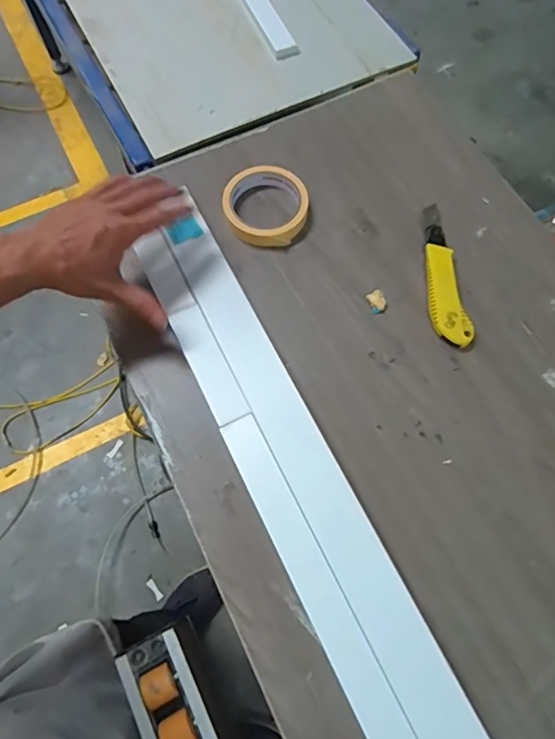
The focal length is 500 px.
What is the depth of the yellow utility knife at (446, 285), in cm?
54.6
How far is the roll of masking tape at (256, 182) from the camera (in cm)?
57.2
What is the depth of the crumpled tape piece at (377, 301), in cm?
53.9
